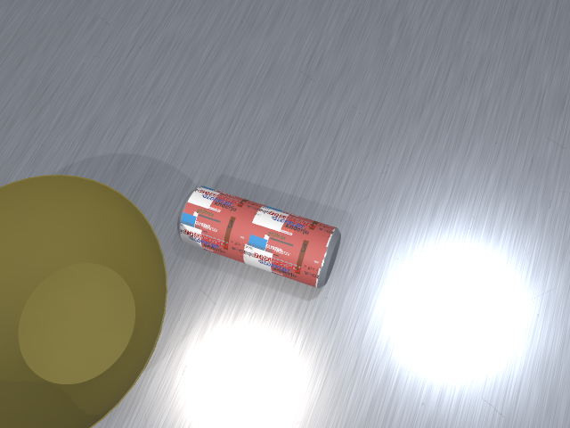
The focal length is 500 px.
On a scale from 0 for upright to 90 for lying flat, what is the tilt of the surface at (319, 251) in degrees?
81
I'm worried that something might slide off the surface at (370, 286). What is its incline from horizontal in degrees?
0
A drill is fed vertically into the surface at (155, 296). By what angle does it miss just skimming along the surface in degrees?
35
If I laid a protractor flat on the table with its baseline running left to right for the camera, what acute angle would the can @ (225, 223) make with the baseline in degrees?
20
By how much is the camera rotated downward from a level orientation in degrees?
67
